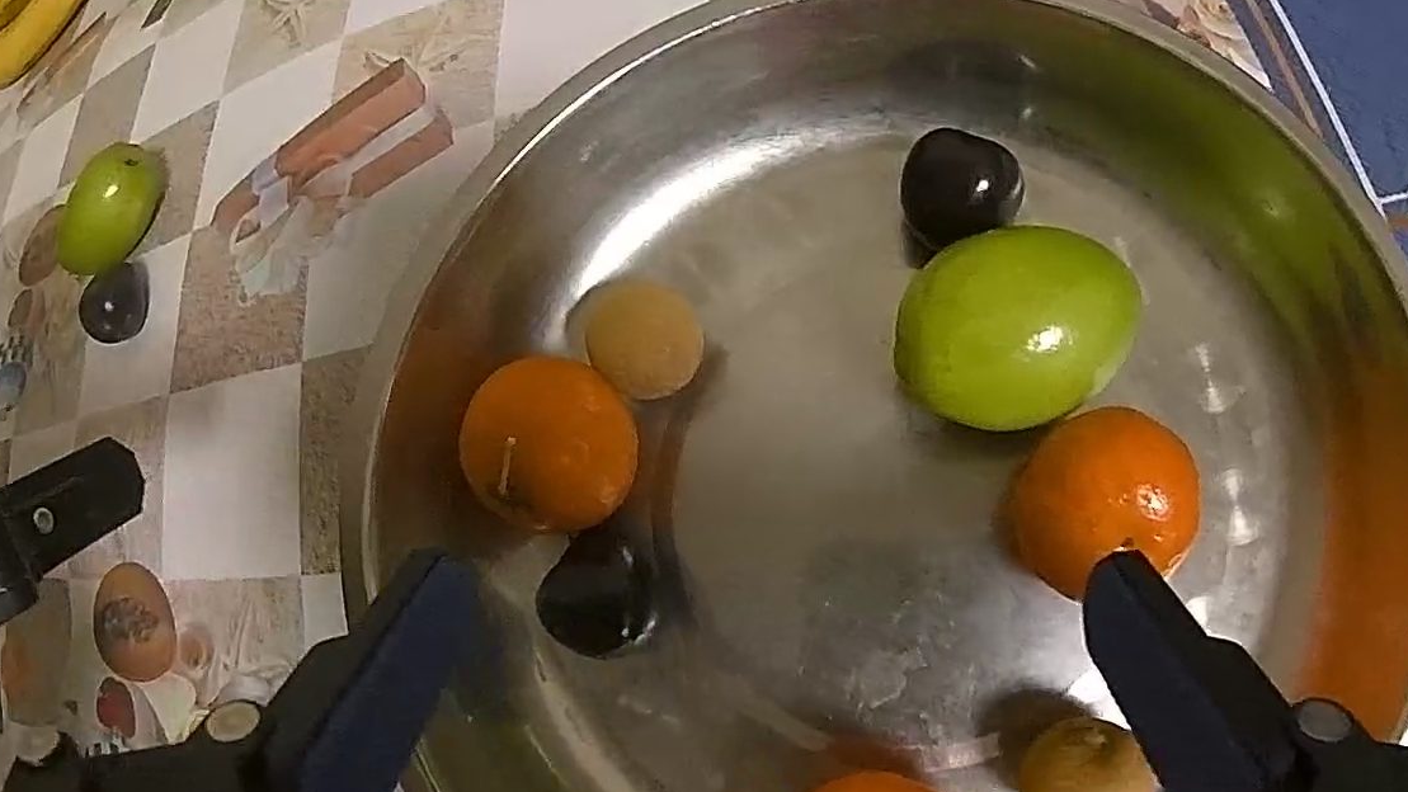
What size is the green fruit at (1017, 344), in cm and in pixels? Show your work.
Real size ≈ 3.7 cm
Edge pixels: (1017, 226), (1017, 428)
Size in the image = 428 − 226 = 202 px
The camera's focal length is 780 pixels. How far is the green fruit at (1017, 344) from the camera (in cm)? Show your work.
Distance from the camera = focal length × real size ÷ size in the image = 780 × 3.7 ÷ 202 = 14.3 cm
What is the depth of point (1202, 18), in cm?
18.6
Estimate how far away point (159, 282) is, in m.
0.22
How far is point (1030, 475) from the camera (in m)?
0.14
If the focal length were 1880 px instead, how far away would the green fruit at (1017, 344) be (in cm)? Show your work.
Distance from the camera = focal length × real size ÷ size in the image = 1880 × 3.7 ÷ 202 = 34.4 cm
